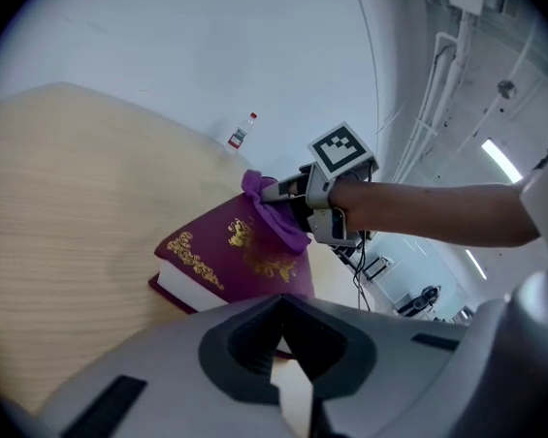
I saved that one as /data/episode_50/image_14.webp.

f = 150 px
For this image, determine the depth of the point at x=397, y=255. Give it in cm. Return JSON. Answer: {"result_cm": 381.5}
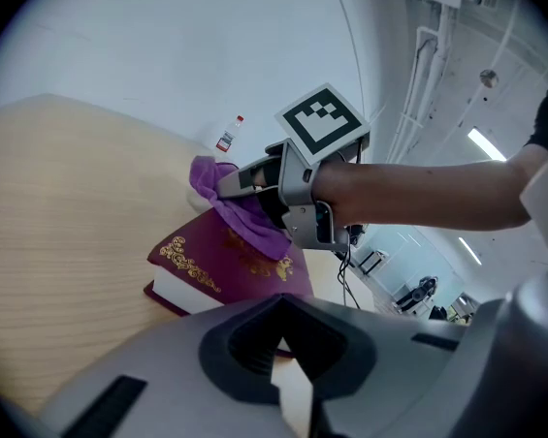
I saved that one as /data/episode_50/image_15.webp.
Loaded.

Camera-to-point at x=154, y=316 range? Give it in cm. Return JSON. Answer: {"result_cm": 8.1}
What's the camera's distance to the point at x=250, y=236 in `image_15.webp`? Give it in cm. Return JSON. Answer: {"result_cm": 16.8}
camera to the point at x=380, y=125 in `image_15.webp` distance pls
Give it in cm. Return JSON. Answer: {"result_cm": 203.4}
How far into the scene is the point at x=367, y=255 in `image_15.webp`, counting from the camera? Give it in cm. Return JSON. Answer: {"result_cm": 436.1}
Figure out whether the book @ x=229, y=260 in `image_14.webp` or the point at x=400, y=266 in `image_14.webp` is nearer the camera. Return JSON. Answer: {"result": "book @ x=229, y=260 in `image_14.webp`"}
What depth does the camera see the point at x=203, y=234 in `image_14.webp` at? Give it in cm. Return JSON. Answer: {"result_cm": 12.3}
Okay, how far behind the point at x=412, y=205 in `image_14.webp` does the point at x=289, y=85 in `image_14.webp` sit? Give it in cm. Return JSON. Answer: {"result_cm": 57.3}
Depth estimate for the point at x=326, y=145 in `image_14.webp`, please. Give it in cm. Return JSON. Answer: {"result_cm": 17.3}
